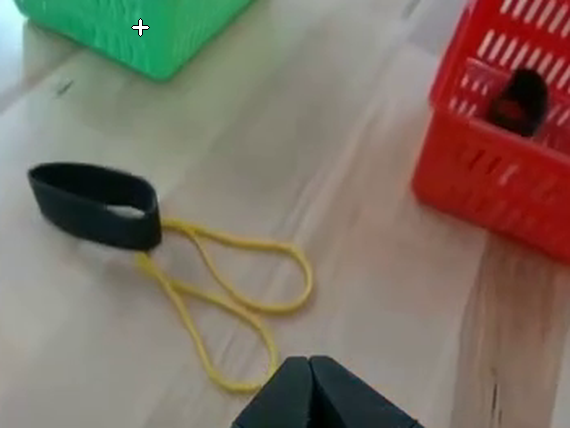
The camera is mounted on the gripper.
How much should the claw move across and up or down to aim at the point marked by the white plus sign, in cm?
Left: 6.6 cm and up: 8.6 cm
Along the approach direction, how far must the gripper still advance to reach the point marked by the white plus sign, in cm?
About 16.0 cm
